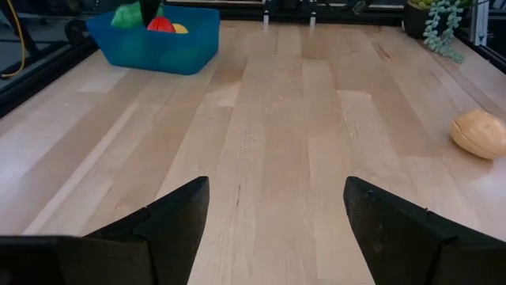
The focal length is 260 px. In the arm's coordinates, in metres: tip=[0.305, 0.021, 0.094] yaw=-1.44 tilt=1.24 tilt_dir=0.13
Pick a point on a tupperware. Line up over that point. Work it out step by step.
Tupperware: pixel (154, 39)
Going straight down, the gripper lands: below the picture
Offset right in the picture ≈ -0.157 m
Offset up in the picture ≈ 0.309 m
Picture right, in the arm's axes = (cos(yaw), sin(yaw)) = (cos(-1.44), sin(-1.44)) = (0.130, -0.991)
Picture up, in the arm's axes = (-sin(yaw), cos(yaw)) = (0.991, 0.130)
Move = offset right × picture right + offset up × picture up = -0.157 × (0.130, -0.991) + 0.309 × (0.991, 0.130) = (0.286, 0.196) m
Target = tip + move = (0.305, 0.021) + (0.286, 0.196) = (0.591, 0.217) m
Length of the move = √(0.286² + 0.196²) = 0.347 m
Lined up already (within 0.02 m)? 0.347 ≥ 0.02, so no
